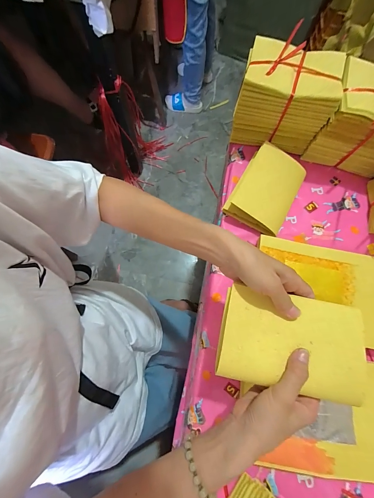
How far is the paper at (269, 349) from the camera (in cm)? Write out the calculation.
Edge pixels: (220, 330), (366, 360)
True size ≈ 17.7 cm
Size in pixels = √((366 - 220)² + (360 - 330)²) = 149 px
Focal length ≈ 230 px
Distance = focal length × true size / size in pixels = 230 × 17.7 / 149 = 27.3 cm
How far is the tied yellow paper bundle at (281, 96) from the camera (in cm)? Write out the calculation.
Edge pixels: (301, 20), (269, 142)
True size ≈ 24.8 cm
Size in pixels = √((301 - 269)² + (142 - 20)²) = 126 px
Distance = focal length × true size / size in pixels = 230 × 24.8 / 126 = 45.3 cm
